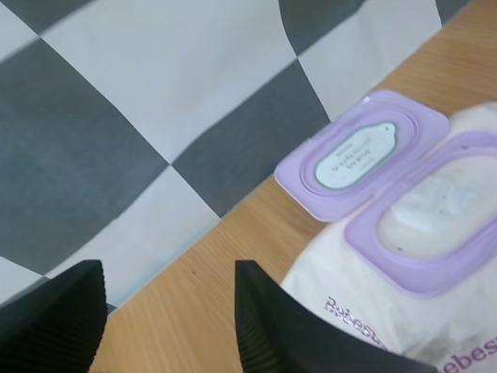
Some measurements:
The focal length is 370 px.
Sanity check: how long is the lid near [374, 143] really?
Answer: The longest visible dimension of the lid near [374, 143] is 109mm.
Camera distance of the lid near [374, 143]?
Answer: The camera sees the lid near [374, 143] at a depth of 254mm.
